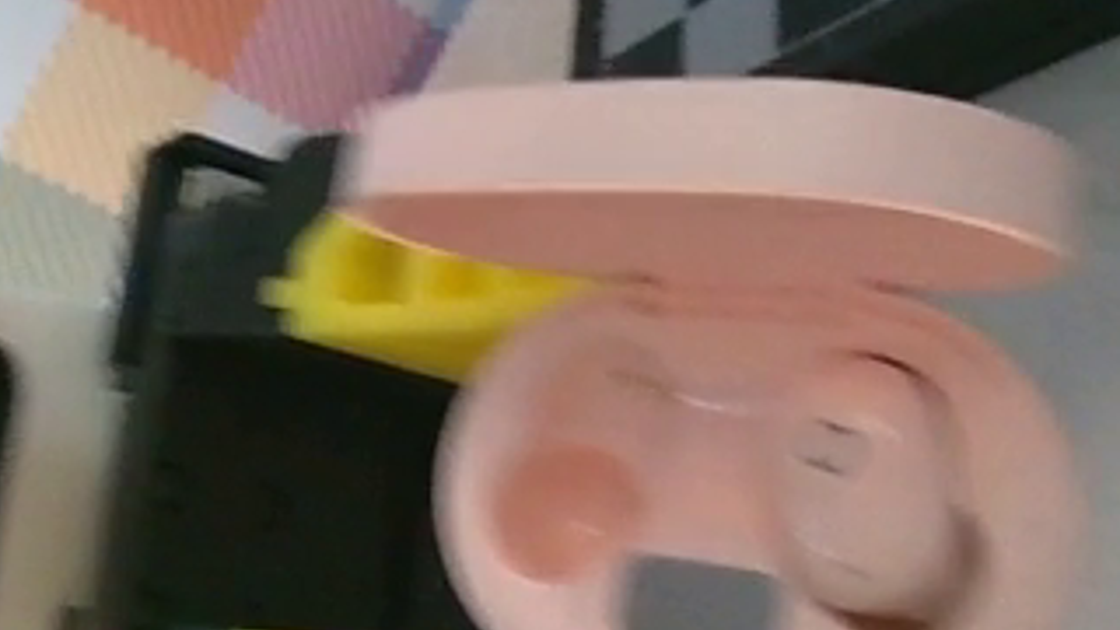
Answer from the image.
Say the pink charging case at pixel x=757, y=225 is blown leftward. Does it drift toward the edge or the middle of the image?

The middle.

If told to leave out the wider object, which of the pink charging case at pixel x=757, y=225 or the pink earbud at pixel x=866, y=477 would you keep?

The pink earbud.

